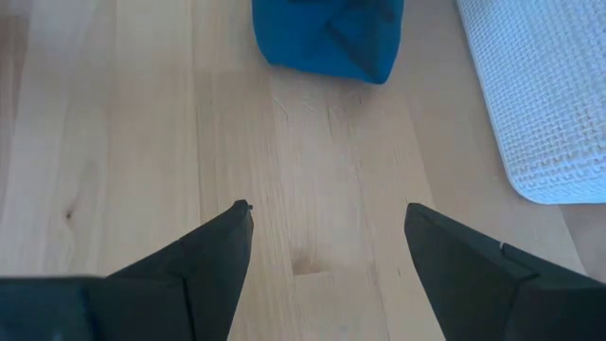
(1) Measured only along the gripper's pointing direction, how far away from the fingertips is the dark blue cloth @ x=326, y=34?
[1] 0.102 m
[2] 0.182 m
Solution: 1
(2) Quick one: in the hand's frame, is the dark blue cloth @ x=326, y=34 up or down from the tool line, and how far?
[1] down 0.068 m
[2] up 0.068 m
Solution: 2
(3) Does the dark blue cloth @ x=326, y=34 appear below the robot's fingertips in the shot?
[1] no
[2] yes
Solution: 1
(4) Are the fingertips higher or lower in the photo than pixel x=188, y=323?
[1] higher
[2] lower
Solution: 1
